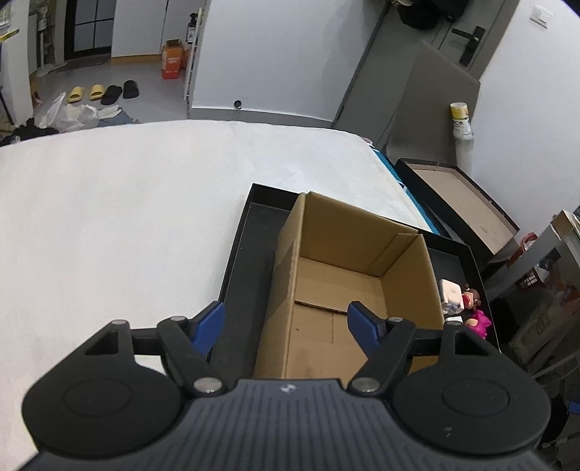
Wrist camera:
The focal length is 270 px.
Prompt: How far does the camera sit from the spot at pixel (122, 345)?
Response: 7.0 centimetres

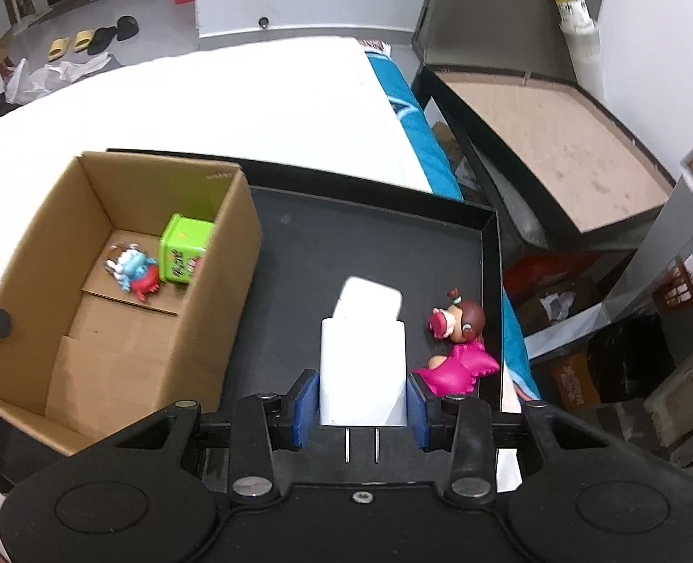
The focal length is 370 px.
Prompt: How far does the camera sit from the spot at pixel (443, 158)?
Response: 41.7 centimetres

